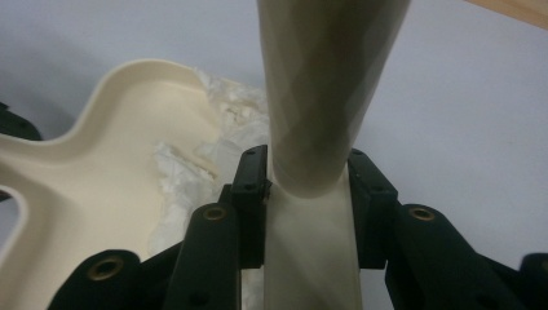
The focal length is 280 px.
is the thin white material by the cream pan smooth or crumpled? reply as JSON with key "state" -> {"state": "crumpled"}
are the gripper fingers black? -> Yes, the gripper fingers are black.
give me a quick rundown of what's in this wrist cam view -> Two black gripper fingers come in from the bottom, on either side of a cream part with a thick, rounded, patterned handle rising toward the camera. To the left is a shallow cream pan or tray with a raised rim, with crumpled white paper or plastic by it. The surface underneath is a plain pale grey-white, with a bit of wood-coloured material at the top right.
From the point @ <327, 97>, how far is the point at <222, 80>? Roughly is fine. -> It's about 0.14 metres.
